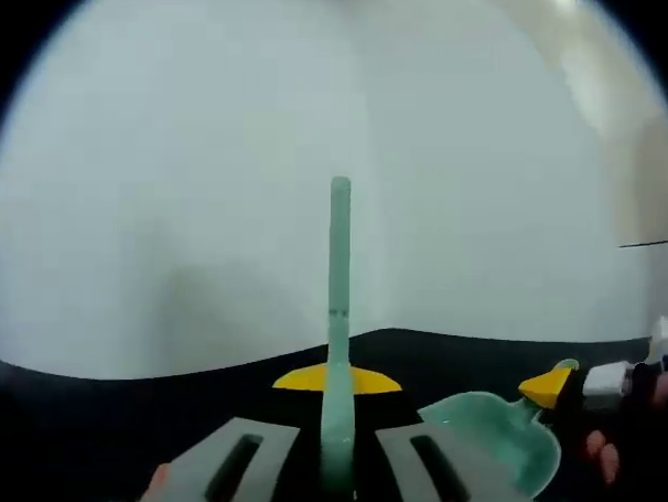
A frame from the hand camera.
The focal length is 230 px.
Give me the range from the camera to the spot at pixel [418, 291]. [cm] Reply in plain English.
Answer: Estimated at 48.5cm.
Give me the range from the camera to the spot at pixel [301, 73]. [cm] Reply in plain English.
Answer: Estimated at 49.6cm.
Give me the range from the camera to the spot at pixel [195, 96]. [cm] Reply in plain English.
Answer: Estimated at 33.6cm.
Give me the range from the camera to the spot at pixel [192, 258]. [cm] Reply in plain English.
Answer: Estimated at 34.0cm.
